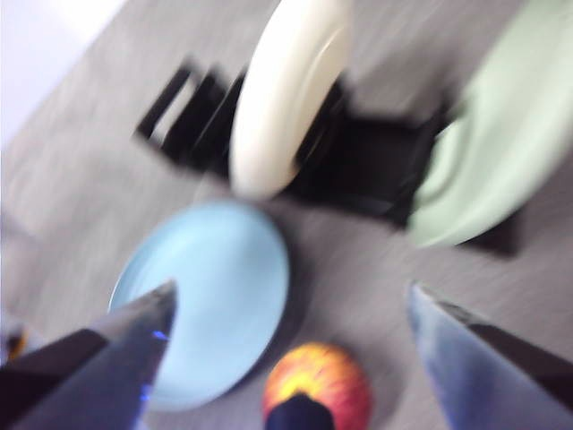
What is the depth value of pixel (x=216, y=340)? 14.8 inches.
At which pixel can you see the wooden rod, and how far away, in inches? Not visible.
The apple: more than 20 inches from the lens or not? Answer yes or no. No.
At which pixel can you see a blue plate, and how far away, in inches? (x=210, y=290), 15.9 inches
